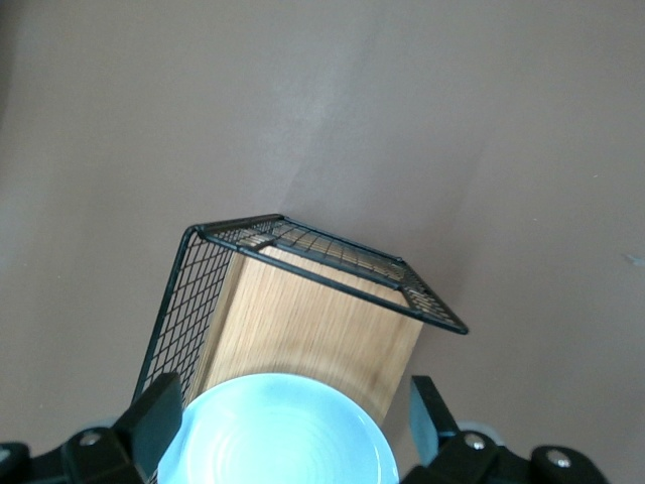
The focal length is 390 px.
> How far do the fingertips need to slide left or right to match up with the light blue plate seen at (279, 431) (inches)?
0.9 in left
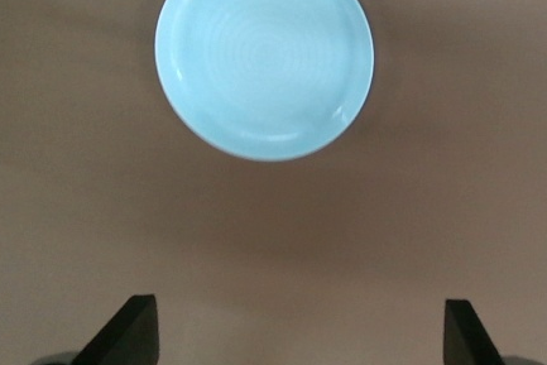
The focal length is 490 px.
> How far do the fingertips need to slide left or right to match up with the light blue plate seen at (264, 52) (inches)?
2.0 in left
